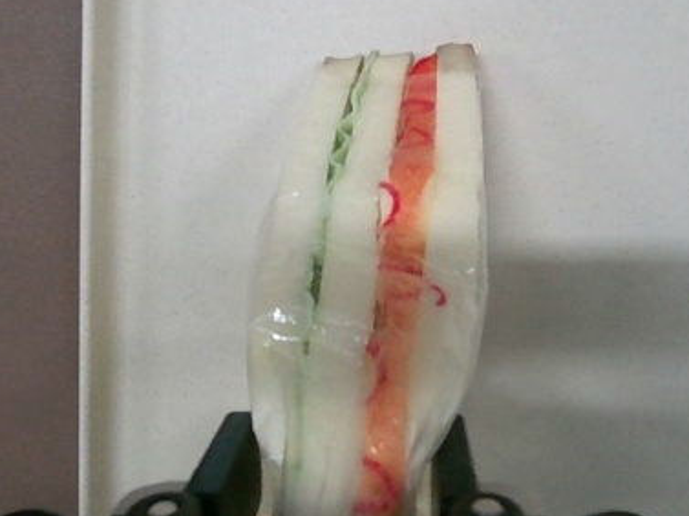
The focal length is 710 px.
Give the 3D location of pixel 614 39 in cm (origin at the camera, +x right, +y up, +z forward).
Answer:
(8.1, 6.5, 20.2)

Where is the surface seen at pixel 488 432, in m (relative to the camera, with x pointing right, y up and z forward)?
(0.046, -0.055, 0.226)

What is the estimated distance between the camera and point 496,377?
0.223m

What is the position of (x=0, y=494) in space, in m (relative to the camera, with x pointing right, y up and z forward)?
(-0.116, -0.080, 0.254)

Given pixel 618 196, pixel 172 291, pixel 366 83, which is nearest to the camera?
pixel 366 83

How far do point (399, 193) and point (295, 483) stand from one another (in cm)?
6.4

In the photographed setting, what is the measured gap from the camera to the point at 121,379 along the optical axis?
238 millimetres

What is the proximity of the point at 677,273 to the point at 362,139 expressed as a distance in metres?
0.111

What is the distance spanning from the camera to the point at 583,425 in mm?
222

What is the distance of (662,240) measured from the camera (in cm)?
21.0

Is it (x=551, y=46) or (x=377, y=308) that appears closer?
(x=377, y=308)

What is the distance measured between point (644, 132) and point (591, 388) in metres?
0.081

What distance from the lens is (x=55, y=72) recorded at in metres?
0.227

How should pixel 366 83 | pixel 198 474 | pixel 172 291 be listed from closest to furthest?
pixel 198 474 → pixel 366 83 → pixel 172 291

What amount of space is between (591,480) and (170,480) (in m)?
0.137

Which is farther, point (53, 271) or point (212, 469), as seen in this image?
point (53, 271)

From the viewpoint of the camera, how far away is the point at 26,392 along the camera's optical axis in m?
0.246

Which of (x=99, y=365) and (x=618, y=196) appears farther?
(x=99, y=365)

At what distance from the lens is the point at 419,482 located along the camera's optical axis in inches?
5.58

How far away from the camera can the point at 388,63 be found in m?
0.191

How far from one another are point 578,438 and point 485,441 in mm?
30

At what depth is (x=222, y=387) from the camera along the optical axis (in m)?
0.234

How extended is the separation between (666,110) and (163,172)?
15.5 centimetres
